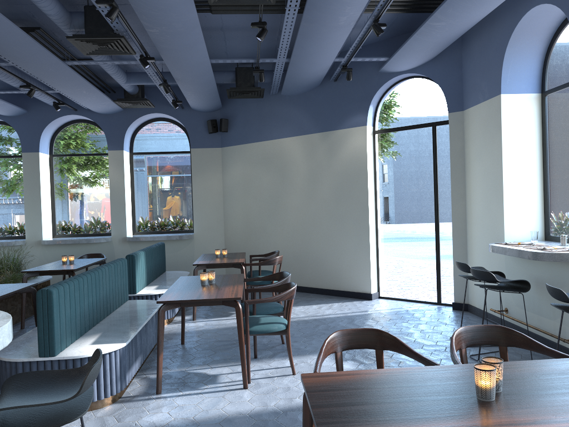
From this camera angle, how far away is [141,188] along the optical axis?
10105mm

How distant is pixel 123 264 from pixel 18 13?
3274 mm

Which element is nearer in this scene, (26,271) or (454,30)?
(454,30)

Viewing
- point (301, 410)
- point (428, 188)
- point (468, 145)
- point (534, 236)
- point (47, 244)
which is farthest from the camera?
point (47, 244)

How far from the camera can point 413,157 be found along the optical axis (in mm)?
7285

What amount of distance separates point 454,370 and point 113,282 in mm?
3936

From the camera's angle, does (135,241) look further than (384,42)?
Yes

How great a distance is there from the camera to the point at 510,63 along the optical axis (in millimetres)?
5527

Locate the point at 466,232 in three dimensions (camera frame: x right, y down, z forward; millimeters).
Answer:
(2436, 257, 6595)

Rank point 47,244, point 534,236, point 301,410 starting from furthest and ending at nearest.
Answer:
point 47,244, point 534,236, point 301,410

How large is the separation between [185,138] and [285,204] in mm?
2888

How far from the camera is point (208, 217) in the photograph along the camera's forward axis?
9.71 meters

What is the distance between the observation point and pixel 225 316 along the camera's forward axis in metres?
6.79

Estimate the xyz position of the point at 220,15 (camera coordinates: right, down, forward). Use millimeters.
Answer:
(-795, -2474, 6154)

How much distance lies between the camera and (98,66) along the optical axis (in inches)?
322

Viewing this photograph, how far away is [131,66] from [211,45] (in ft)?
5.73

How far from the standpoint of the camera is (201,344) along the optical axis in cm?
542

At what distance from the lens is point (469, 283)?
6.56 meters

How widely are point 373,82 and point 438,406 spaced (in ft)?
20.7

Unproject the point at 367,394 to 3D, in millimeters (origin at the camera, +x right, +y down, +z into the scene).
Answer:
(323, 704, 1917)

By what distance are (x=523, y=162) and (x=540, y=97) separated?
76cm

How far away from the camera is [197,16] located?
5.03 meters
